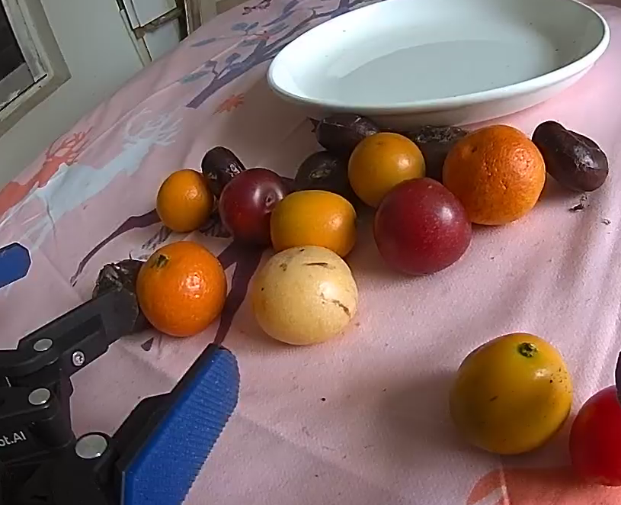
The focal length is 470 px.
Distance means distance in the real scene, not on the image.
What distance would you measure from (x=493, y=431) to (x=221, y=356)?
0.076 m

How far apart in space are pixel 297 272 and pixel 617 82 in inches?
9.86

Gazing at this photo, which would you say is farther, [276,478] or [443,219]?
[443,219]

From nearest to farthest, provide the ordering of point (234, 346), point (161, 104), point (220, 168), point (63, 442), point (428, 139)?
point (63, 442)
point (234, 346)
point (428, 139)
point (220, 168)
point (161, 104)

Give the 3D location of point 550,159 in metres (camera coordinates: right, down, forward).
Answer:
(0.106, -0.042, 0.187)

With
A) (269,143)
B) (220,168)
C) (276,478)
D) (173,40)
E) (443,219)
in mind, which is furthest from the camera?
(173,40)

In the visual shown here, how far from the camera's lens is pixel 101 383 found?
0.710 ft

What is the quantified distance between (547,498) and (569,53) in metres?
0.300

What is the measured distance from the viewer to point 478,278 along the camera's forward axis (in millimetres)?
186

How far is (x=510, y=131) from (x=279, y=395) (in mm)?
148

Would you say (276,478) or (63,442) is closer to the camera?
(63,442)

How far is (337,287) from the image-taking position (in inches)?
7.13

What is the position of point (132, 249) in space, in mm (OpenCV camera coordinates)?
(-119, 0, 296)

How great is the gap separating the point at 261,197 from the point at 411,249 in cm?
8.6

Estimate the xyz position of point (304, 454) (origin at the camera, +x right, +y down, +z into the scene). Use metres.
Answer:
(-0.005, 0.071, 0.156)

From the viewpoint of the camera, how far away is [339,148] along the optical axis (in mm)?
243

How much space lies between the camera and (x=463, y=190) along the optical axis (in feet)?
0.620

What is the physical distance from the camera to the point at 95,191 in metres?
0.385

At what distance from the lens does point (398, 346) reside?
0.177m

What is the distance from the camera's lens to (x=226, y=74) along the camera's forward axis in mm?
486

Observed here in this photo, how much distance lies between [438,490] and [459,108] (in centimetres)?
18.0

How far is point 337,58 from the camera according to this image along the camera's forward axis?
38.8 cm

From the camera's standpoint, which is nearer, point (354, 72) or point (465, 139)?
point (465, 139)
